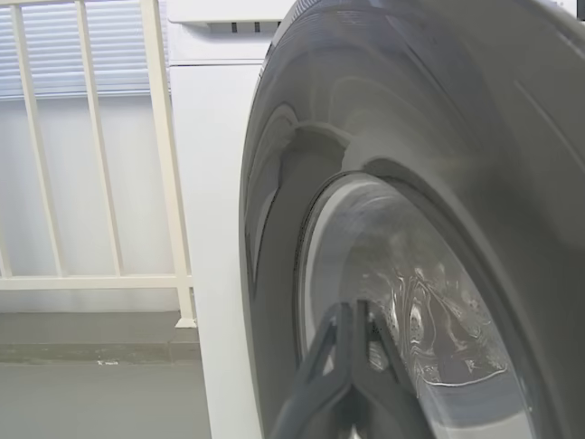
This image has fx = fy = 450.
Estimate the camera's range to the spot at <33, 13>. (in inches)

47.5 in, roughly.

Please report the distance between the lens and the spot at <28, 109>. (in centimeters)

Looks like 126.9 cm.

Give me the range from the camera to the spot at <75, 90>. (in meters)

1.250 m, roughly.

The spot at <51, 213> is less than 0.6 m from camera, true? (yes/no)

No

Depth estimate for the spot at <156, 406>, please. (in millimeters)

It's about 1080 mm away.

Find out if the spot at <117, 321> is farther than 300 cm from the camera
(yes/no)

No

